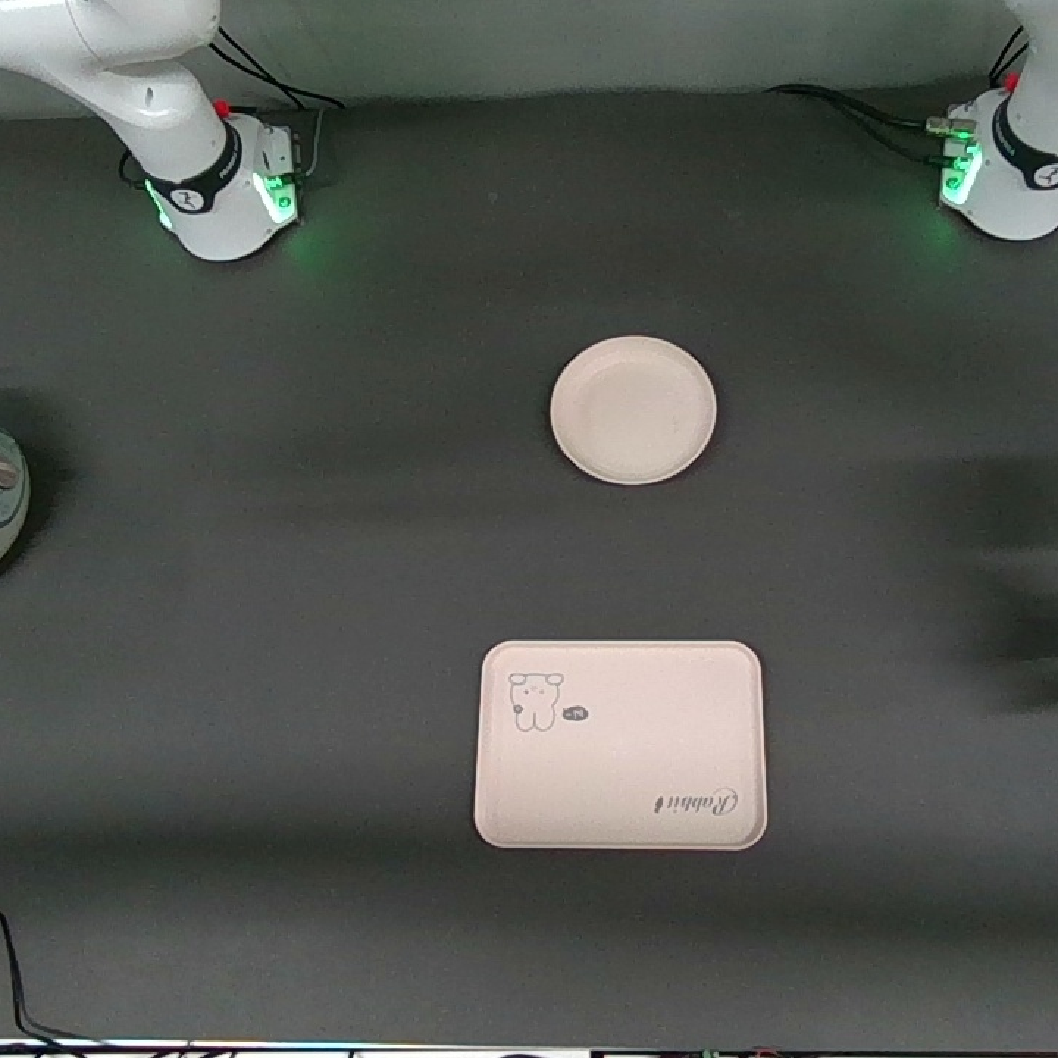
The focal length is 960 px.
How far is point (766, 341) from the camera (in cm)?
119.2
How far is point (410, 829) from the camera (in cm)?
100.6
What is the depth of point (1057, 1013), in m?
0.920
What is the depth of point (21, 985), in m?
0.971
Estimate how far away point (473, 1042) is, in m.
0.935
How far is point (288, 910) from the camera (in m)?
0.983
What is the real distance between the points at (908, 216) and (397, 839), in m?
0.986
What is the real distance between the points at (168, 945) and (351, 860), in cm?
19.8
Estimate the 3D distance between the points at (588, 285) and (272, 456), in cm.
44.6
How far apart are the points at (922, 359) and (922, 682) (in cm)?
39.9
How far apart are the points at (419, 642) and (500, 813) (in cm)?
20.9
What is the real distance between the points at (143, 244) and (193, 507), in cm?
40.0
